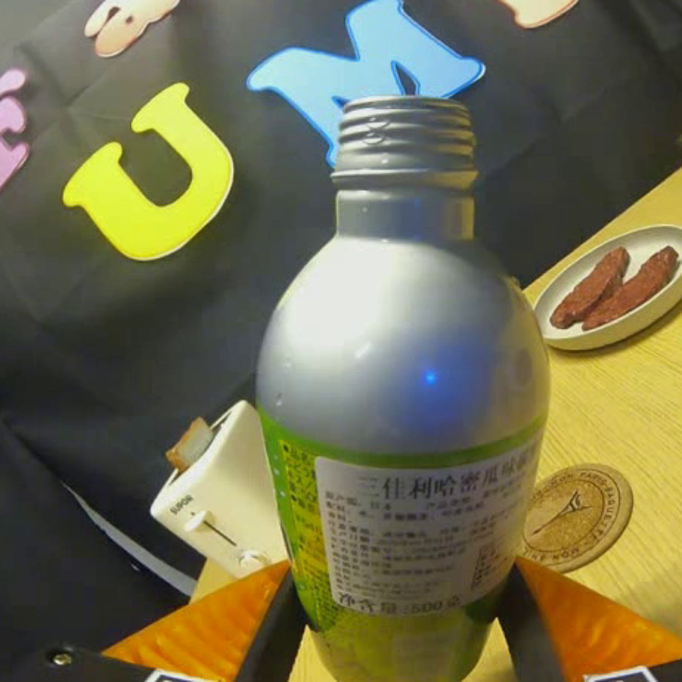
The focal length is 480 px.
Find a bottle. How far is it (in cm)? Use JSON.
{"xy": [400, 384], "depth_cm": 7.8}
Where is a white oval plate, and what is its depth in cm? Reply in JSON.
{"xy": [644, 241], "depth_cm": 49.5}
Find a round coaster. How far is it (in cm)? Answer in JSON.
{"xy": [585, 499], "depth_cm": 28.8}
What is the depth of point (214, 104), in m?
0.63
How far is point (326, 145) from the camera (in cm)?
67.0
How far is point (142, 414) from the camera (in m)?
0.76
